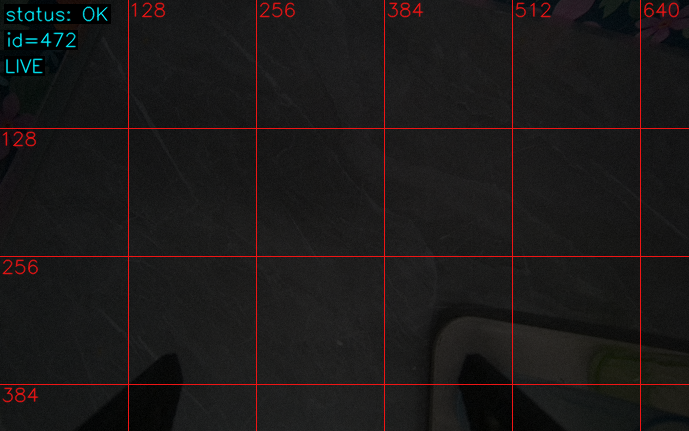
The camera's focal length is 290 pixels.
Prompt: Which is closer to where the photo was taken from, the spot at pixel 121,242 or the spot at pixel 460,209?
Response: spot at pixel 121,242

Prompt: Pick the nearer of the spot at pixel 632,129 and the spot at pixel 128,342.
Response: spot at pixel 128,342

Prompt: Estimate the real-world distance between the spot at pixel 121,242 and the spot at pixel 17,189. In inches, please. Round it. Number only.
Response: 5

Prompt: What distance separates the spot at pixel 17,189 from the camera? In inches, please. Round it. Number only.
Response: 10

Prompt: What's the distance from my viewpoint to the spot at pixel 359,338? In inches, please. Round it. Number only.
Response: 11

